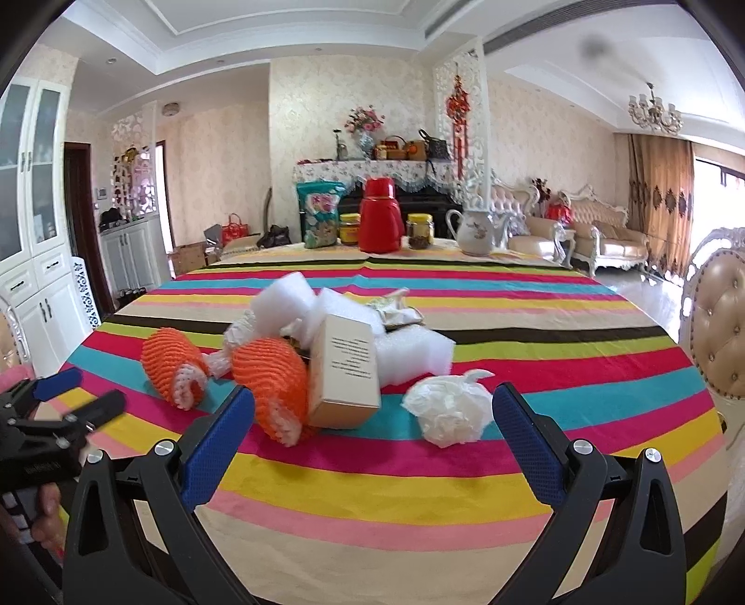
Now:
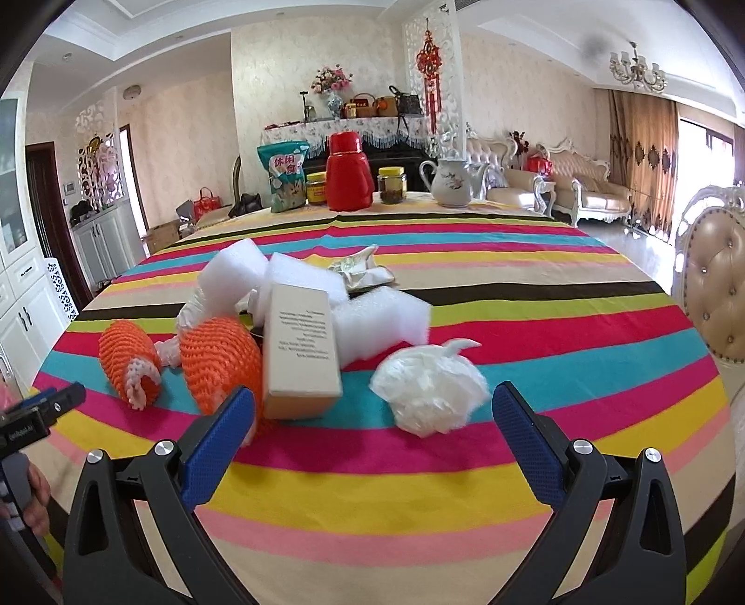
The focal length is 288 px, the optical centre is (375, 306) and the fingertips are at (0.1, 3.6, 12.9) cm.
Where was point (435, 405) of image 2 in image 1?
[457, 417]
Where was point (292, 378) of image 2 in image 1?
[341, 391]
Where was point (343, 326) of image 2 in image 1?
[382, 355]
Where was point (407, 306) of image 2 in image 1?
[434, 342]
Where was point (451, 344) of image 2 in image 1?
[471, 373]
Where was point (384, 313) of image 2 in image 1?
[416, 346]
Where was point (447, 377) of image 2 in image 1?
[467, 397]
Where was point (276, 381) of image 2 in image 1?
[328, 392]
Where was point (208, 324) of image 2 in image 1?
[261, 342]
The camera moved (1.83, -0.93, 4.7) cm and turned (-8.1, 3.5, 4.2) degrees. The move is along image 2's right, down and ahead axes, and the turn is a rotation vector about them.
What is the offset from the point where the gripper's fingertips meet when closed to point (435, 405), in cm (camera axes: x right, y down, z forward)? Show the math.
In image 1: (457, 417)
Lens distortion: too large to triangulate
Depth by eye: about 17.2 cm
Right of the camera: about 3.8 cm
Down from the camera: about 6.3 cm
Offset = (right, down, depth) - fingertips = (3.8, 6.3, 17.2) - (0.1, 3.6, 12.9) = (3.7, 2.7, 4.3) cm
Would the fingertips close on that exact spot? no
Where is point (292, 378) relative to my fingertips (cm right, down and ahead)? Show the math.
In image 1: (341, 391)
Lens distortion: too large to triangulate
Depth by eye: about 17.7 cm
Right of the camera: about -5.4 cm
Down from the camera: about 4.6 cm
Offset = (right, down, depth) - fingertips = (-5.4, 4.6, 17.7) - (0.1, 3.6, 12.9) = (-5.5, 1.0, 4.8) cm
Would the fingertips close on that exact spot? no
